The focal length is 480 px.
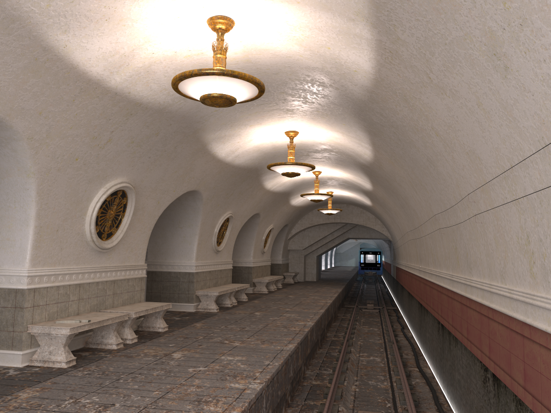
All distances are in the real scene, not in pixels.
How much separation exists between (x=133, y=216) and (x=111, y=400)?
14.1ft

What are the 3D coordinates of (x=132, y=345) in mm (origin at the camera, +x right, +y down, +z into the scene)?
(-2257, 2189, 7509)

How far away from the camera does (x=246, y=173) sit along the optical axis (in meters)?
12.3

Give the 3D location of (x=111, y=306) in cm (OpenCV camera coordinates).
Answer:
(-280, 170, 812)

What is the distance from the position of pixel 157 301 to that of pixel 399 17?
9.99m

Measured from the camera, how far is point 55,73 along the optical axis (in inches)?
202

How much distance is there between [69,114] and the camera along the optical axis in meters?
5.78

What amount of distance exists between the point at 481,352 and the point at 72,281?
563 cm

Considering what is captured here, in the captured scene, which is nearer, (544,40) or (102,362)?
(544,40)

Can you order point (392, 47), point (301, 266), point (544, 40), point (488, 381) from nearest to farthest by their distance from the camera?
point (544, 40) → point (392, 47) → point (488, 381) → point (301, 266)

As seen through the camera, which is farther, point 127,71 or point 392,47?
point 127,71

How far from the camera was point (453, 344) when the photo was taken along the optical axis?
797cm

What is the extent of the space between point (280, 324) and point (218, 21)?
265 inches

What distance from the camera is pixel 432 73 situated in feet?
13.7

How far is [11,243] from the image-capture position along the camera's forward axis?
622 centimetres

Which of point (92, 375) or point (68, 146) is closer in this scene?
point (92, 375)

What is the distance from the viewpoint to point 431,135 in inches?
218

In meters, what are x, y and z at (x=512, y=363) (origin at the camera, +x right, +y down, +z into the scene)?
(2.14, 1.42, 4.31)

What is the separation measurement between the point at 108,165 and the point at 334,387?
549cm

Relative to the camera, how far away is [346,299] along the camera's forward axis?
88.4 feet

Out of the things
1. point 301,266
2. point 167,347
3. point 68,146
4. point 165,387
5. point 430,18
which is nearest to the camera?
point 430,18

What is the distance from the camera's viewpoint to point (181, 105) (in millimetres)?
7262

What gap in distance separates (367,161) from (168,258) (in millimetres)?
5506
